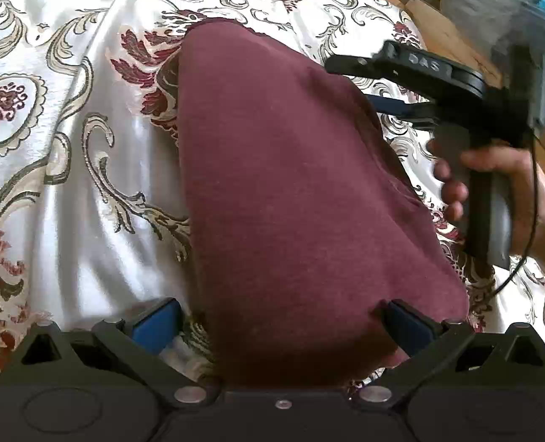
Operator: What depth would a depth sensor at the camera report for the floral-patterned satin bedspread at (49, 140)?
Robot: 5.7 in
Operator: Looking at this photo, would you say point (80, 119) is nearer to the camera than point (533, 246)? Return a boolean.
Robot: True
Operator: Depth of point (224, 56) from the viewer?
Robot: 7.6 in
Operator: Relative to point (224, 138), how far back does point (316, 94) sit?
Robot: 2.3 in
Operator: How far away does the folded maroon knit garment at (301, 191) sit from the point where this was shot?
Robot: 6.2 in
